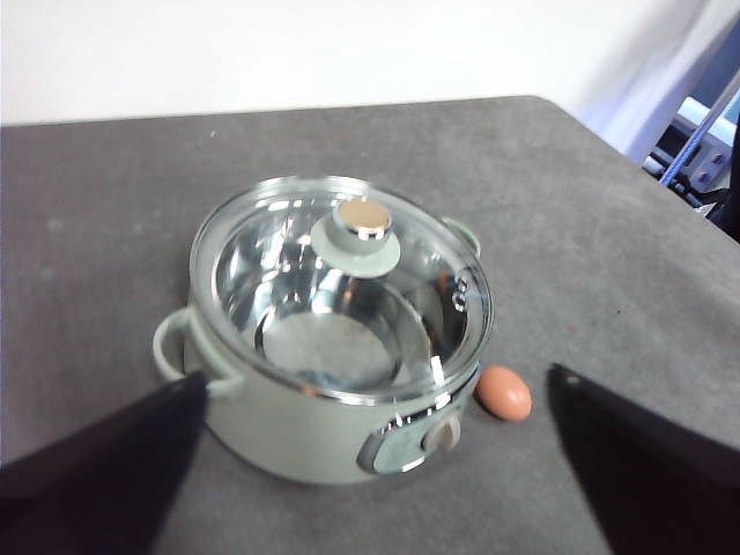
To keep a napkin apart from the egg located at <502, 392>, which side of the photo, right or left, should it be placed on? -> Left
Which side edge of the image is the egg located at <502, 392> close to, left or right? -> Right
